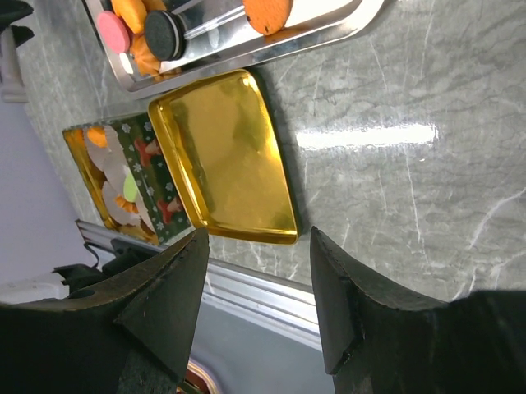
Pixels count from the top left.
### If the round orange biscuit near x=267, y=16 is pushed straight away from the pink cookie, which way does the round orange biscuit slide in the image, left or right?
Right

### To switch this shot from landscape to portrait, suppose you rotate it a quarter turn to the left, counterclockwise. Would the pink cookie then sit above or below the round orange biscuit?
Below

